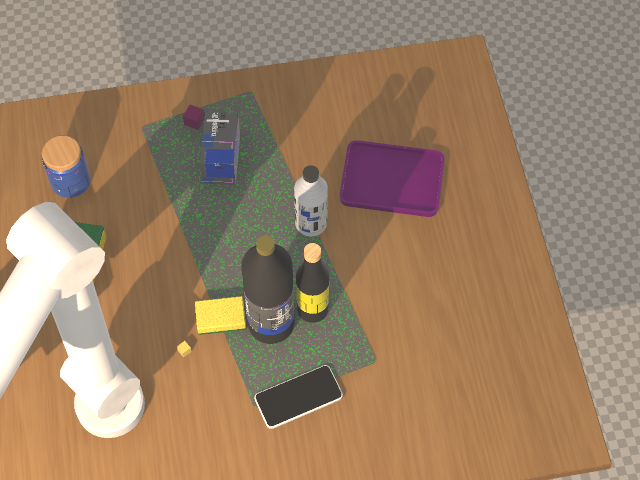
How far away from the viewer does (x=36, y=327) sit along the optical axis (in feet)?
5.658

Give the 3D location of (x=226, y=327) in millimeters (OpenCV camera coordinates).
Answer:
(-173, 162, 2341)

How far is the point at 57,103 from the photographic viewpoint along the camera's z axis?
260.8cm

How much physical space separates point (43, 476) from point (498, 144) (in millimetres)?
1100

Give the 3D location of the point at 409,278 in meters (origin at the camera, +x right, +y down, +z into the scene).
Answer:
(0.171, 0.074, 2.416)

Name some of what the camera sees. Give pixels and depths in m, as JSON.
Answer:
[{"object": "box", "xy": [220, 148], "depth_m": 2.462}, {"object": "phone", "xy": [298, 396], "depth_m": 2.290}]

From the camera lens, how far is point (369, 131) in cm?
257.7

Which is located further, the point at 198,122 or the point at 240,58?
the point at 240,58

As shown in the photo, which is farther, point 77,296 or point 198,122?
point 198,122

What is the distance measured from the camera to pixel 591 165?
139.48 inches

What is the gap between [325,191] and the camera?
235.0 cm

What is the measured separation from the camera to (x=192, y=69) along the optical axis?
369.7 centimetres

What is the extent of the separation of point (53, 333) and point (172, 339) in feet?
0.733

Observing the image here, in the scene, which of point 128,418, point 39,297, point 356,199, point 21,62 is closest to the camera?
point 39,297

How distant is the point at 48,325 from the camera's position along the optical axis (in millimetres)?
2367

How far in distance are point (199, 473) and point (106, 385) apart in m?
0.249

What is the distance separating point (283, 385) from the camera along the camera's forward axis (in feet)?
7.545

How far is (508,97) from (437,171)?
47.20 inches
